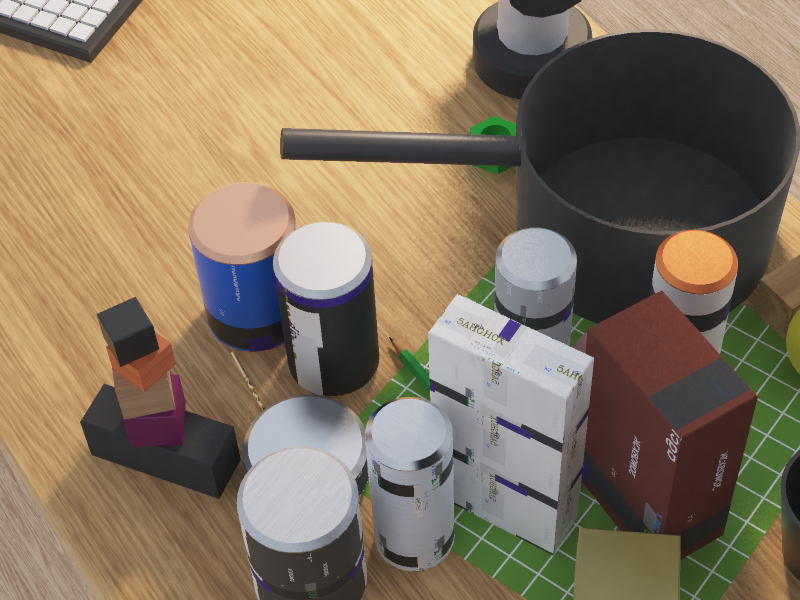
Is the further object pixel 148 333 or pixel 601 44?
pixel 601 44

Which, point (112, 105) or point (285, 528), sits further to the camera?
point (112, 105)

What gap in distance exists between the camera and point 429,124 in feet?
4.314

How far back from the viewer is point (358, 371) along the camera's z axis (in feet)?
3.729

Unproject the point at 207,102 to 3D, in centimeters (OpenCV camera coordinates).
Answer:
(-15.9, -16.3, 133.9)

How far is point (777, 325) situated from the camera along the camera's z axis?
3.840 feet

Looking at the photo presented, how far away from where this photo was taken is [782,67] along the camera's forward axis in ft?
8.103

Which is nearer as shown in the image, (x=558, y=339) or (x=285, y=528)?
(x=285, y=528)

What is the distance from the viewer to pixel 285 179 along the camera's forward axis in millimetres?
1284

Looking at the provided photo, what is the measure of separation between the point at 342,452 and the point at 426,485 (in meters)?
0.118

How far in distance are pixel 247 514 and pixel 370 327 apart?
194mm

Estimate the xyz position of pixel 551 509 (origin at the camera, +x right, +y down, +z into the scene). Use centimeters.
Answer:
(9.6, 13.3, 102.7)

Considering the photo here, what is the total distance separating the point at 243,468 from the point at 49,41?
1.508 ft

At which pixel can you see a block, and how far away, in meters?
(174, 464), 1.092 meters

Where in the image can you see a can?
(411, 482)

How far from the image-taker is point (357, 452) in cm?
108.4

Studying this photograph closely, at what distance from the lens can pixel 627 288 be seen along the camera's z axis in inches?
44.90

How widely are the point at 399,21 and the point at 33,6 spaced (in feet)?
1.035

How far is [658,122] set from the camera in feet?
4.189
